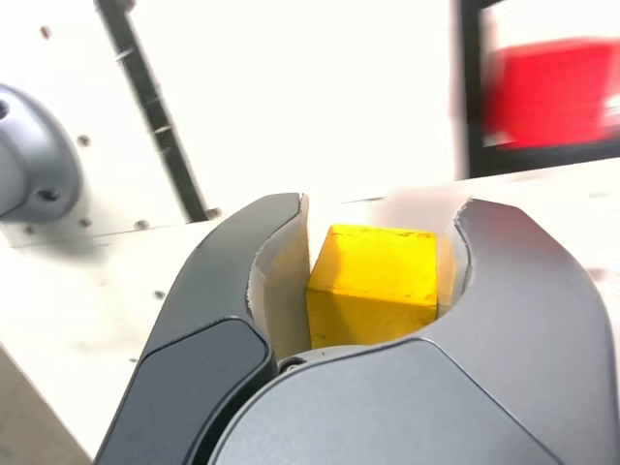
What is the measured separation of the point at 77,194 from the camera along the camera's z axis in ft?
0.925

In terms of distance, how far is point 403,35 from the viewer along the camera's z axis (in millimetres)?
196

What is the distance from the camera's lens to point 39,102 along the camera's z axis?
25.5cm

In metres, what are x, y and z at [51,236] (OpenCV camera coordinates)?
(-0.214, 0.003, 0.314)

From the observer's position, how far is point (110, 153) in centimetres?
26.4

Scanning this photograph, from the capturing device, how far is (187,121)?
0.241 metres

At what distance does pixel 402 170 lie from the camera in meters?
0.230

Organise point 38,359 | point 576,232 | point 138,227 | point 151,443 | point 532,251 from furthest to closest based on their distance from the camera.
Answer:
1. point 38,359
2. point 138,227
3. point 576,232
4. point 532,251
5. point 151,443

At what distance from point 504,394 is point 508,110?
18.9cm

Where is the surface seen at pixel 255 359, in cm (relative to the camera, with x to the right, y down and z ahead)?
(-0.9, 2.3, 6.7)

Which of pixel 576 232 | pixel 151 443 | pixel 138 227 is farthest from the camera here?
pixel 138 227

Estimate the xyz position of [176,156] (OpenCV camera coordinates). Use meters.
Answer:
(-0.088, -0.052, 0.255)

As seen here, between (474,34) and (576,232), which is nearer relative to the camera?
(474,34)

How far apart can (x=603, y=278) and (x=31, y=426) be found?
102.09 inches

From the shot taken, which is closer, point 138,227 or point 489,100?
point 489,100

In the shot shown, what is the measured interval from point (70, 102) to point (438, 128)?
0.237 metres

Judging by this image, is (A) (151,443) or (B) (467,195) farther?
(B) (467,195)

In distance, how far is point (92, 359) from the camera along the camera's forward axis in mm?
387

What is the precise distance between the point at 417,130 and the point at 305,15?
0.087m

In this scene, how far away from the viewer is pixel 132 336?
0.356 metres

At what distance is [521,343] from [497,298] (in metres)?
0.010

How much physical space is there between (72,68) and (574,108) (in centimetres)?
29.4

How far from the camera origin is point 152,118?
0.804 feet
